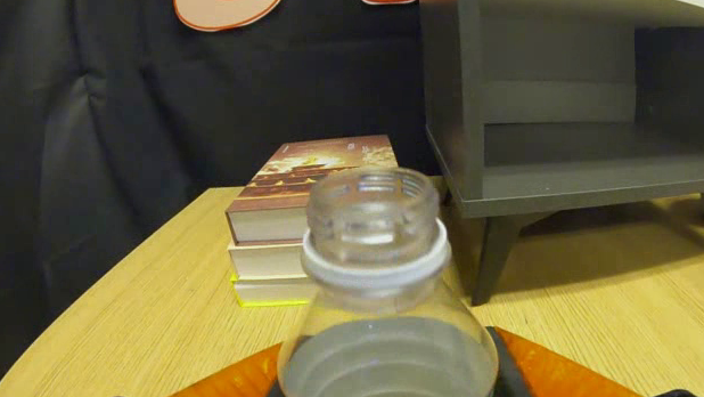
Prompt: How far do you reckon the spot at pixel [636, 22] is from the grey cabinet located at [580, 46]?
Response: 10.5 centimeters

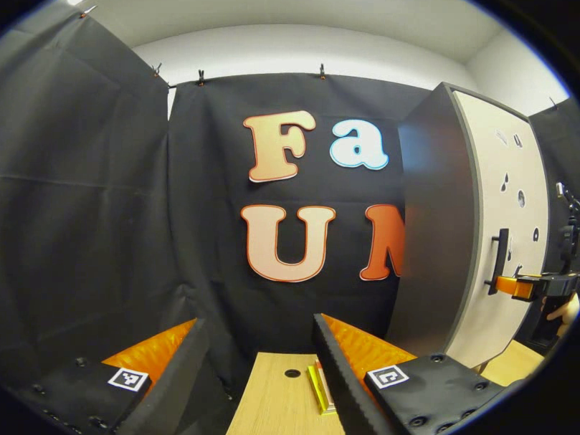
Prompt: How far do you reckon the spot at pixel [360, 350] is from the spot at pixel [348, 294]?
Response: 81.2 centimeters

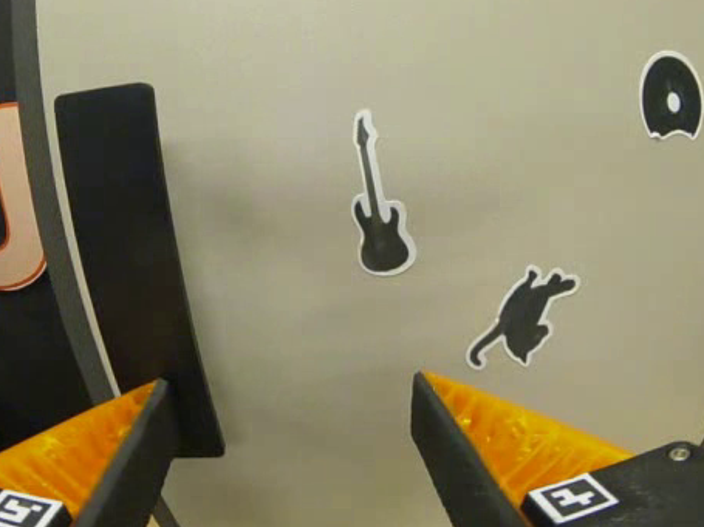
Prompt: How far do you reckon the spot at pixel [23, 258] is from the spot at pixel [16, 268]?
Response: 2.2 centimeters

